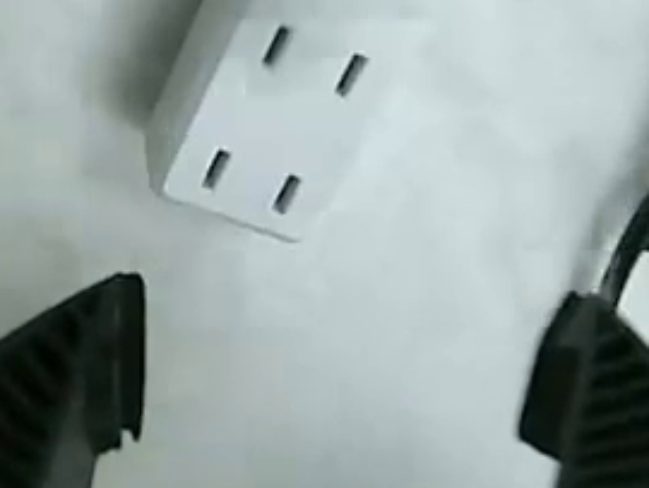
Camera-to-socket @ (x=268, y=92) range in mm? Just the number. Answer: 162
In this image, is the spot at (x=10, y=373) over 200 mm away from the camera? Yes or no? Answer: no
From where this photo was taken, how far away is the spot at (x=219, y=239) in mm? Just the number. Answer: 200
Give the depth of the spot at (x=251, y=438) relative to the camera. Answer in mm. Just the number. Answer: 229
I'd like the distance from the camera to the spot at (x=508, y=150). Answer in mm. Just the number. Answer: 193
